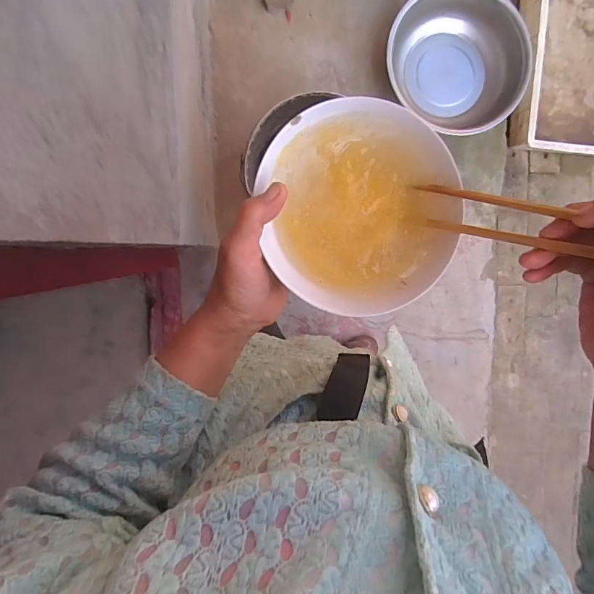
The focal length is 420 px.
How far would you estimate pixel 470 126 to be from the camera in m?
1.132

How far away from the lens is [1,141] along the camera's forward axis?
1.063ft

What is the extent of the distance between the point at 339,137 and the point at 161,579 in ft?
0.915

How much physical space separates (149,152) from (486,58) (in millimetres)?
1005

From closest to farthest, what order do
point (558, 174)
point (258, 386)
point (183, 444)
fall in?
point (183, 444), point (258, 386), point (558, 174)

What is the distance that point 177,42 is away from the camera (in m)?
0.792

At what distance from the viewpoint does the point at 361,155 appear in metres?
0.312

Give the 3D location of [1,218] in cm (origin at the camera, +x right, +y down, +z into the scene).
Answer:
(-21.0, -5.8, 32.5)

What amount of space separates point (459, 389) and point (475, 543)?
1.142 metres

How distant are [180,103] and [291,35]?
0.496 m

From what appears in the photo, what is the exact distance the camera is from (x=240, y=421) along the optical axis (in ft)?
1.240

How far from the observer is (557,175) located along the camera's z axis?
129.4cm

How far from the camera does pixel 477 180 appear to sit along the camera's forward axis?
119.5 cm

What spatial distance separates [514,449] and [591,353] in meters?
1.310

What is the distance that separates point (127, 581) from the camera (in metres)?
0.194

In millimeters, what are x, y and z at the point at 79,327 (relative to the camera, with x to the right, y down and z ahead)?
(-523, 71, 1100)

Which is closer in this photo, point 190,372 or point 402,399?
point 190,372

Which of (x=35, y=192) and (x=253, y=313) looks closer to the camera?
(x=253, y=313)

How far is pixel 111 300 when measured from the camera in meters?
1.129

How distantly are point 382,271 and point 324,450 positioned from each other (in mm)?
142

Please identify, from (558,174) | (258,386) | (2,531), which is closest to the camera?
(2,531)

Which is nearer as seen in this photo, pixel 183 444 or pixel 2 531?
pixel 2 531

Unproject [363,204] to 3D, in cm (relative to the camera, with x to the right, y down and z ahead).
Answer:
(5.3, -7.3, 32.5)
